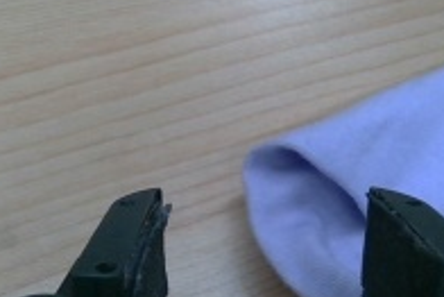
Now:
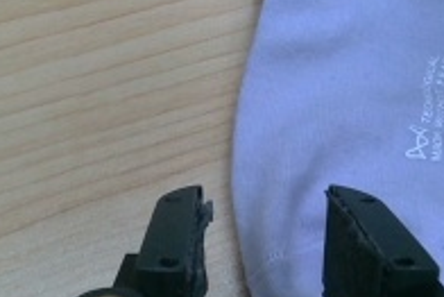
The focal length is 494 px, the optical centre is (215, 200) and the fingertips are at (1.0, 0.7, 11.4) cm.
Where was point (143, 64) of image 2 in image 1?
[182, 107]
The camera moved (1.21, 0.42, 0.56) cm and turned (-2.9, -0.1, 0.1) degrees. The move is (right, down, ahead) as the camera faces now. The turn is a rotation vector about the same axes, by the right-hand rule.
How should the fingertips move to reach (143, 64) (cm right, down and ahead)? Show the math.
Match in image 1: (182, 107)
Lens distortion: small
With the camera's turn undone = (182, 107) rotated by (2.9, 0.1, -0.1) degrees = (182, 81)
Shift in x = 182 − 143 = 39 px
Pixels from centre = 182 − 215 = -33 px
Depth = (focal length × move right − pixels from centre × move ahead) / shift = (494 × 1.21 − (-33) × 0.56) / 39 = (597.74 − (-18.48)) / 39 = 616.22 / 39 = 15.8 cm
Right of the camera = (x − centre x) × depth / focal length = (143 − 215) × 15.8 / 494 = -2.3 cm
Down from the camera = (y − centre y) × depth / focal length = (64 − 200) × 15.8 / 494 = -4.3 cm
From the fingertips = (right, down, depth) − fingertips = (-2.3, -4.3, 15.8) − (1.0, 0.7, 11.4) = (-3.3, -5.0, 4.4) cm
If I closed now, would that point be between the fingertips? no
